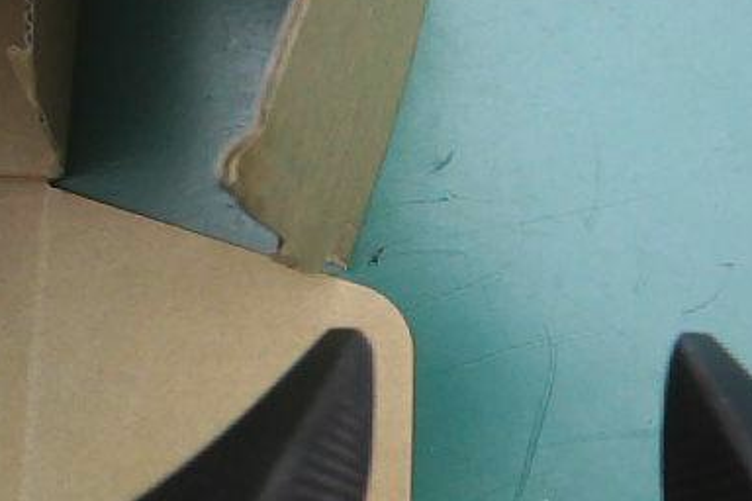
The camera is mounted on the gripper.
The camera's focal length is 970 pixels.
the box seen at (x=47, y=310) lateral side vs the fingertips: Left
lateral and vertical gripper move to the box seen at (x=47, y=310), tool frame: 12.2 cm left, 5.7 cm down
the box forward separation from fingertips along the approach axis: 11.9 cm
